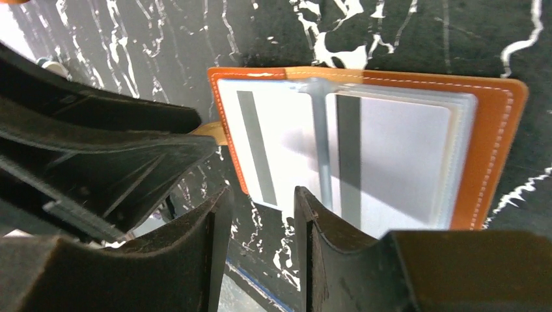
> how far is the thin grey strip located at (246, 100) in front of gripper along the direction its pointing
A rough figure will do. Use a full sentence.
In the pointing direction, the distance still to close between the jaws and the thin grey strip located at (246, 100) is 0.05 meters.
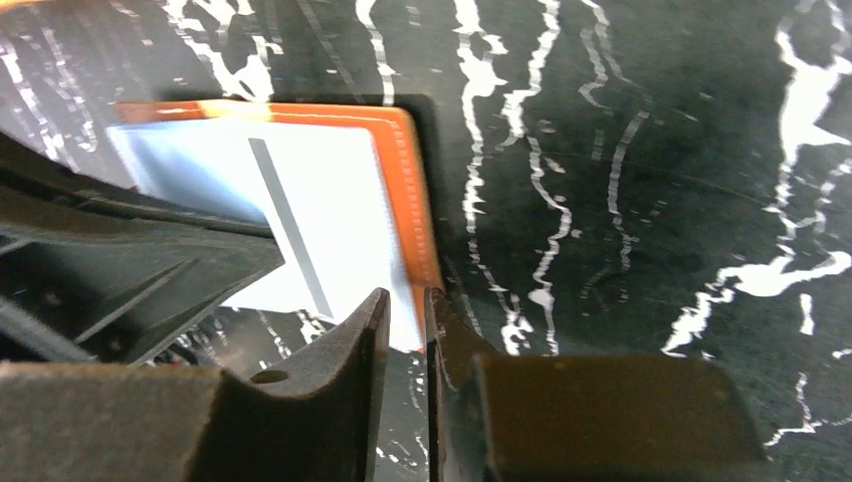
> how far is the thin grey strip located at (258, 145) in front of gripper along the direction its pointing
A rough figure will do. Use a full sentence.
In the pointing direction, the distance still to close between the jaws and the thin grey strip located at (258, 145) is 0.04 meters.
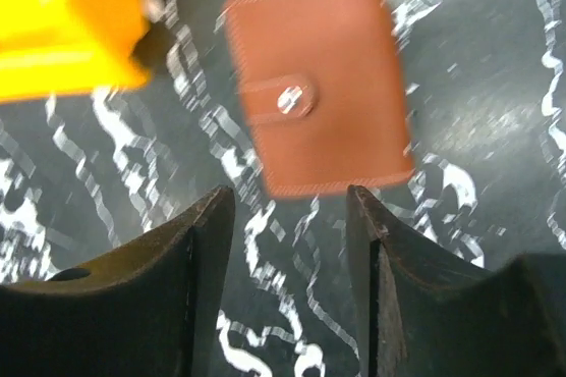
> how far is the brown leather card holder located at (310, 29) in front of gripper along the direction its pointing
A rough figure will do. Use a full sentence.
In the pointing direction, the distance still to close between the jaws and the brown leather card holder located at (310, 29) is 0.09 meters.
